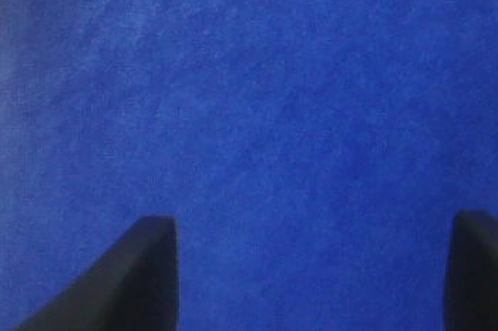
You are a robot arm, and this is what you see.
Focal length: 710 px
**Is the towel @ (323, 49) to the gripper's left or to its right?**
right

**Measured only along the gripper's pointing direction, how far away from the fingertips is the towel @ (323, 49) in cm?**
21 cm

